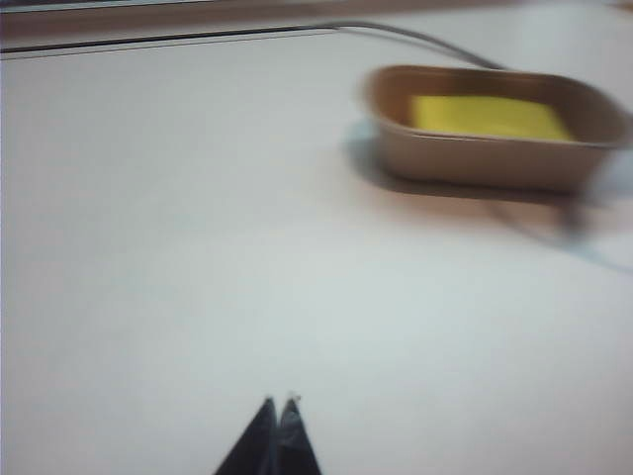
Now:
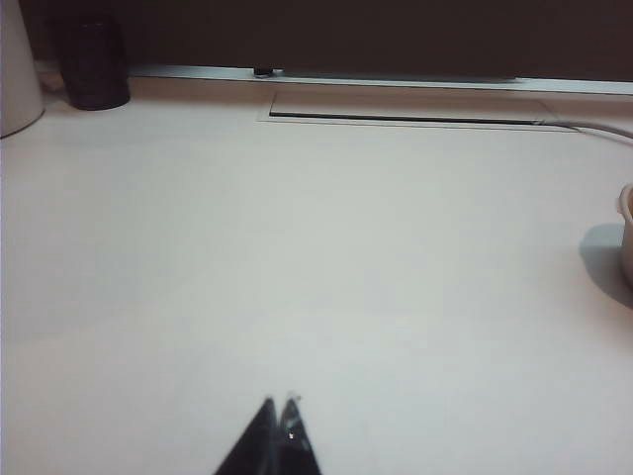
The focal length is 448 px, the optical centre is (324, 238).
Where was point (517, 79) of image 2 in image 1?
out of view
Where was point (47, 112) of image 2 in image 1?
out of view
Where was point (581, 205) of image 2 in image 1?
[343, 102]
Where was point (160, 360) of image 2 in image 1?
out of view
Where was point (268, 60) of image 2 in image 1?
out of view
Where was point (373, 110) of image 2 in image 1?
[122, 33]
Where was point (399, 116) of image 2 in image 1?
[153, 36]
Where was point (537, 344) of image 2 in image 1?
[302, 248]
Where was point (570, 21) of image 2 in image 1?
out of view
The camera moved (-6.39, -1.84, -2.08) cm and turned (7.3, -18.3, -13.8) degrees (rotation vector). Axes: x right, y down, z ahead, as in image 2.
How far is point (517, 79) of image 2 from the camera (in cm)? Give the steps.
Match in image 1: out of view, so can't triangulate
Estimated depth ≈ 65.6 cm
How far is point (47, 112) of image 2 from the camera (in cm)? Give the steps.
Match in image 1: out of view, so can't triangulate
Estimated depth ≈ 54.3 cm
